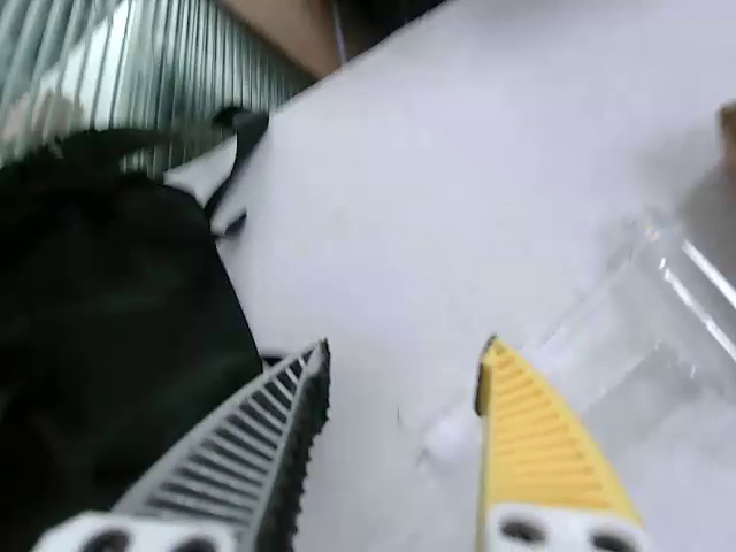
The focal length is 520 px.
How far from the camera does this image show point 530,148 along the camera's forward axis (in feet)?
1.244

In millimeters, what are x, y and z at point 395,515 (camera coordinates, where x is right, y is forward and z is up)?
(16, 330, -151)

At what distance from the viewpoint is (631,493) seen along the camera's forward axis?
0.865 feet

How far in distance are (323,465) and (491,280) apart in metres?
0.177

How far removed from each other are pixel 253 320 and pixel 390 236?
0.151 m

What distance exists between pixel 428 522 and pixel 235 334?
0.226m

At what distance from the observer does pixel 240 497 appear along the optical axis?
86mm

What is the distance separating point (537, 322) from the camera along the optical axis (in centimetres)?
32.4

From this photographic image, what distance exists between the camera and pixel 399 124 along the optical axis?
47.0 cm

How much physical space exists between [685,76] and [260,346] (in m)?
0.374

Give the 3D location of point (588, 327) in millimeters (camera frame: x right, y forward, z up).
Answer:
(129, 306, -29)

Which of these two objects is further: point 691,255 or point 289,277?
point 289,277

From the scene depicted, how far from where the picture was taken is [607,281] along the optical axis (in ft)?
1.018

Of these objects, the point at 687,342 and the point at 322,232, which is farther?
the point at 322,232

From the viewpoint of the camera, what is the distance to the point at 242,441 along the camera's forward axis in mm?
97

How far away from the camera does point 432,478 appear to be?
0.325 meters
